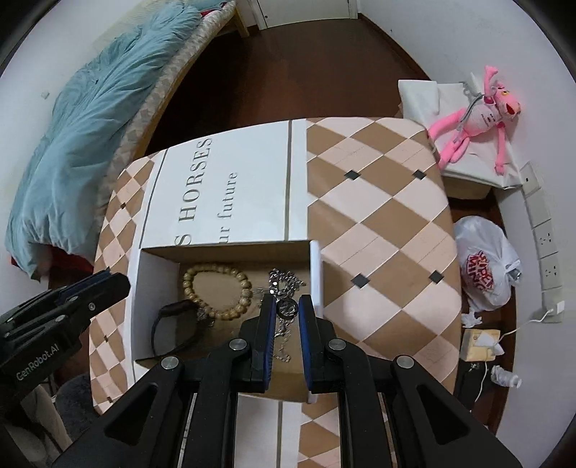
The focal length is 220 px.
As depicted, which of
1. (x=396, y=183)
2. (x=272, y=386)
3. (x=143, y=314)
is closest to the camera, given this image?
(x=272, y=386)

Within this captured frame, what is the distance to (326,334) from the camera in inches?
3.46

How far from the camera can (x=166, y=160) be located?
0.324 meters

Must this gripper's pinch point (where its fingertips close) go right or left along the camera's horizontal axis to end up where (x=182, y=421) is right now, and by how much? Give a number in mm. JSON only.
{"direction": "left", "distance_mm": 36}

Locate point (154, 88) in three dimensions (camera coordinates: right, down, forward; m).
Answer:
(-0.418, -0.498, 0.482)

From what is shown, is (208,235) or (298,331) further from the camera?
(208,235)

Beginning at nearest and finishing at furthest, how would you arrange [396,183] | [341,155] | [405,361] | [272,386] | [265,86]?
[405,361] < [272,386] < [396,183] < [341,155] < [265,86]

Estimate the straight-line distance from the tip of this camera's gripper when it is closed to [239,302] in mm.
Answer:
111

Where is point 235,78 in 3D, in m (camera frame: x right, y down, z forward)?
(-0.315, -1.042, 1.079)

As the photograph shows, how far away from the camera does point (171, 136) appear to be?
102.9 cm

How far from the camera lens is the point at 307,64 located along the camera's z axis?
98.6 centimetres

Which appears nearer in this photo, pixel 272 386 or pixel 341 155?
pixel 272 386

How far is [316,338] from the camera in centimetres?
8.3

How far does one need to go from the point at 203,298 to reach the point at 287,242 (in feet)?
0.443

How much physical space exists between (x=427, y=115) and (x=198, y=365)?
2.612ft

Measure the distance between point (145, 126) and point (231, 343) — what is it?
0.661 meters

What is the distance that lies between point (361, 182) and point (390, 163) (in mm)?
49

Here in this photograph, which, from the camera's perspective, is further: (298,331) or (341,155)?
(341,155)

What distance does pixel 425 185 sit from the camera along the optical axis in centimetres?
21.7

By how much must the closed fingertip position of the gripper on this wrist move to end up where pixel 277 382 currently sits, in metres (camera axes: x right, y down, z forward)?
(-0.009, 0.082, 0.038)

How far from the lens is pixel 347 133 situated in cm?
25.9

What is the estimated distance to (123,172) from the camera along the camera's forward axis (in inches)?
14.11

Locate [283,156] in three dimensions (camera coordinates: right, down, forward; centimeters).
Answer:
(-0.4, -11.3, 26.9)

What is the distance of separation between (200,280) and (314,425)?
0.686 feet

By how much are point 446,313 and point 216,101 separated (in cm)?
136.3

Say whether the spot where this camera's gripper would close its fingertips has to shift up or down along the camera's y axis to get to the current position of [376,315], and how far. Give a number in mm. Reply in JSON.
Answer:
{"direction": "down", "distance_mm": 31}

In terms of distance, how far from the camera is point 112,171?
39.8 cm
